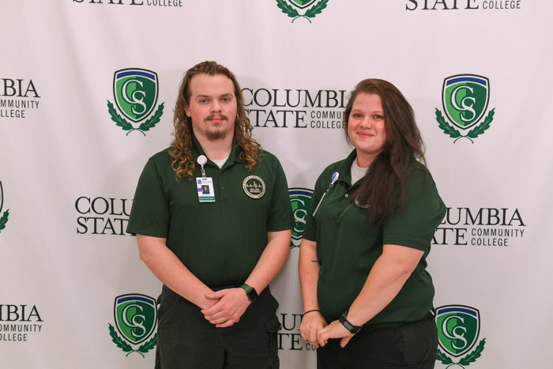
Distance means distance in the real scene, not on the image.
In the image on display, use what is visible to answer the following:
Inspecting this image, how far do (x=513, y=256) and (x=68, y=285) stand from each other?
225cm

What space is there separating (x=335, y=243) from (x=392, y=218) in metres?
0.24

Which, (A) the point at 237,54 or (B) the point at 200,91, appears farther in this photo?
(A) the point at 237,54

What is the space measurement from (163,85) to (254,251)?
0.97 metres

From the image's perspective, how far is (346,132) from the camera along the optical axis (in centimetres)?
169

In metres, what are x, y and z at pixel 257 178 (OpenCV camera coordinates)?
(-0.08, -0.03, 1.74)

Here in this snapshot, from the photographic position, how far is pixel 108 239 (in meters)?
2.16

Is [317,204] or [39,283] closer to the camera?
[317,204]

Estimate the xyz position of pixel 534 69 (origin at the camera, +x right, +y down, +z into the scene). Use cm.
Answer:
(123, -55, 201)

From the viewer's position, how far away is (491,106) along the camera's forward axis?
80.6 inches

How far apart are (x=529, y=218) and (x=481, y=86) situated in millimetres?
689

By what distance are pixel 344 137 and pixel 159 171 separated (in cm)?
94

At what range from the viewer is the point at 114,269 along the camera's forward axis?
217 cm

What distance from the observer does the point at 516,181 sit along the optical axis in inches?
81.0

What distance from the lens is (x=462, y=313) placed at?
213cm

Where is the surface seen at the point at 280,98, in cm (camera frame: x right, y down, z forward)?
(2, -43, 210)

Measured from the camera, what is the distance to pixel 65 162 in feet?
6.94

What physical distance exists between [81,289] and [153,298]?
0.37 m

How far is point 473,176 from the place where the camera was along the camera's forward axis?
2076 millimetres

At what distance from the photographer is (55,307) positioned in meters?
2.17

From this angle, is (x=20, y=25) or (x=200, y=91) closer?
(x=200, y=91)
